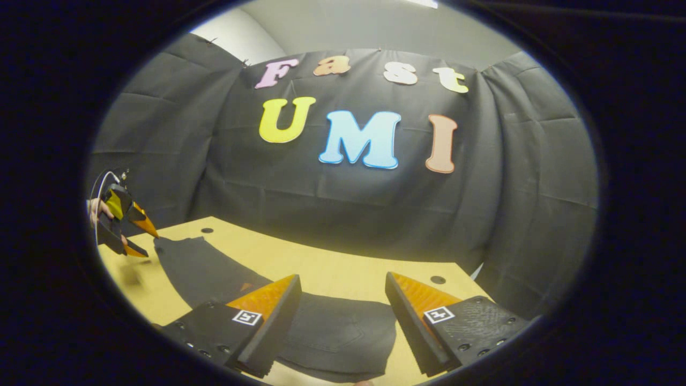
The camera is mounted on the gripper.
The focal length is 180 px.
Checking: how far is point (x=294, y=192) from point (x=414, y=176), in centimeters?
Approx. 57.8 centimeters
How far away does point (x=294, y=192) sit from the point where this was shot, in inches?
Approx. 34.0 inches
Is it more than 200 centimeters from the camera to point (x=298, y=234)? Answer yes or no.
No
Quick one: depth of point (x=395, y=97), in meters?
Approx. 0.679 meters
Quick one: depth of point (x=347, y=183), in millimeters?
Approx. 789 millimeters
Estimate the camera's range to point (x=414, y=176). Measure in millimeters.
Approx. 711 millimeters
